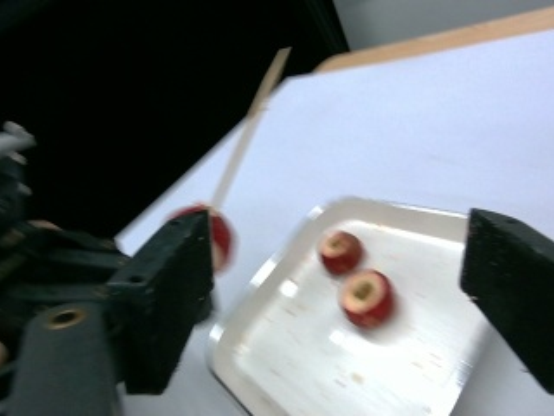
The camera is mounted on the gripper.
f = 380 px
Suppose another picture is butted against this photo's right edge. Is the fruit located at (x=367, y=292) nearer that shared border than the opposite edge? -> yes
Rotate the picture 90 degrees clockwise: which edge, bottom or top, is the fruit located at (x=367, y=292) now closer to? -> bottom
